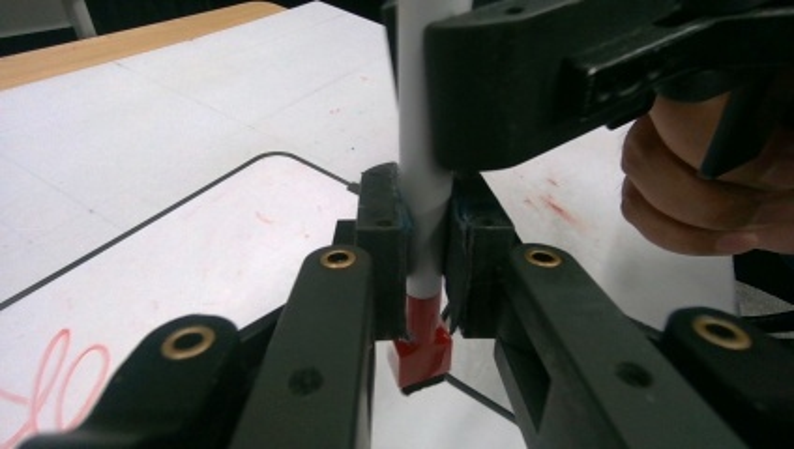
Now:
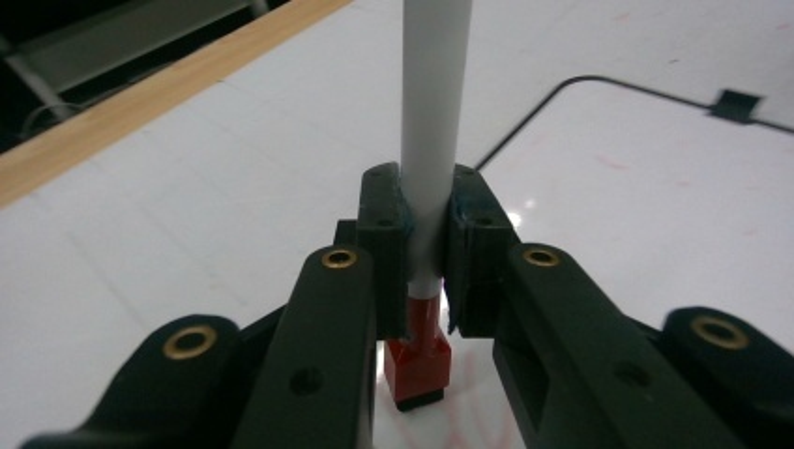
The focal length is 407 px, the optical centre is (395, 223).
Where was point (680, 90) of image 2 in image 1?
[345, 170]
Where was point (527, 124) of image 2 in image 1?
[216, 184]
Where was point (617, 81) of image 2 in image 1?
[302, 158]
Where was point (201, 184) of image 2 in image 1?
out of view
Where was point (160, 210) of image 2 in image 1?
out of view
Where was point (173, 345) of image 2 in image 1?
on the gripper
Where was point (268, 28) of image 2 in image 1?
[25, 65]
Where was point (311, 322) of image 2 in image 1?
on the gripper
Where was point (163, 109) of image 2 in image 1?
out of view
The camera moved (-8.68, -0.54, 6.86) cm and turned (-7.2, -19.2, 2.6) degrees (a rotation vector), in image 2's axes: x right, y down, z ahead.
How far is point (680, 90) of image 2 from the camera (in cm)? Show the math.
Match in image 1: (345, 170)
Lens distortion: small
With the camera's turn undone = (345, 170) rotated by (7.2, 19.2, -2.6) degrees = (480, 114)
Disparity in x = 480 - 680 = -200 px
Pixels from centre = 480 - 395 = 85 px
Depth = (focal length · move right - pixels from centre · move ahead) / disparity = (407 · (-8.68) - 85 · 6.86) / (-200) = (-3532.76 - 583.1) / (-200) = -4115.86 / (-200) = 20.6 cm
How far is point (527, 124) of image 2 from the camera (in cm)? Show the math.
Match in image 1: (216, 184)
Lens distortion: small
With the camera's turn undone = (216, 184) rotated by (7.2, 19.2, -2.6) degrees = (358, 141)
Disparity in x = 358 - 527 = -169 px
Pixels from centre = 358 - 395 = -37 px
Depth = (focal length · move right - pixels from centre · move ahead) / disparity = (407 · (-8.68) - (-37) · 6.86) / (-169) = (-3532.76 - (-253.82)) / (-169) = -3278.94 / (-169) = 19.4 cm
